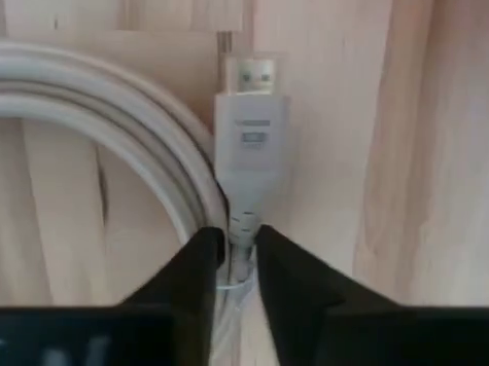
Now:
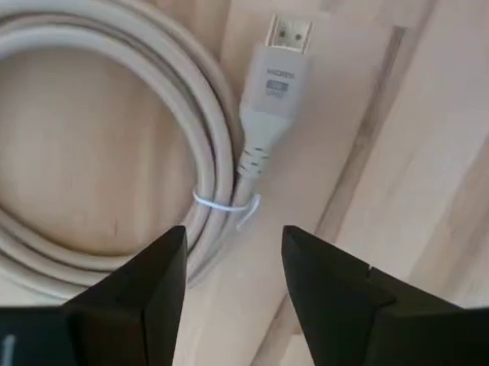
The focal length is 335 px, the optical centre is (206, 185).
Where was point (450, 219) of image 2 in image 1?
[373, 243]
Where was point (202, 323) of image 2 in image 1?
out of view
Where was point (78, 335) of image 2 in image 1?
on the gripper
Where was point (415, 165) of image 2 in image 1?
[300, 183]
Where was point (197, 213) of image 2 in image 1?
hidden
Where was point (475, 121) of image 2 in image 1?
[361, 107]
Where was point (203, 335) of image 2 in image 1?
out of view
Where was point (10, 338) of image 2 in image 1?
on the gripper
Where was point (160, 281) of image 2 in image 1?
on the gripper
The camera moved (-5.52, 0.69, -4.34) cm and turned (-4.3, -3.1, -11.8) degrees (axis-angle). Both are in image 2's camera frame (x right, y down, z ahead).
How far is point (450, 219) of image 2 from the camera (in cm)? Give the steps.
Same point in image 1: (373, 243)
Lens distortion: small
Corrected for the turn = (373, 243) rotated by (4.3, 3.1, 11.8) degrees = (380, 254)
Shift in x = 380 - 450 = -70 px
Pixels from centre = 380 - 206 = 174 px
Depth = (focal length · move right - pixels from centre · move ahead) / shift = (335 · (-5.52) - 174 · (-4.34)) / (-70) = (-1849.2 - (-755.16)) / (-70) = -1094.04 / (-70) = 15.6 cm
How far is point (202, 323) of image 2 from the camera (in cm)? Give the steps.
Same point in image 1: out of view, so can't triangulate
Depth by eye ≈ 17.7 cm
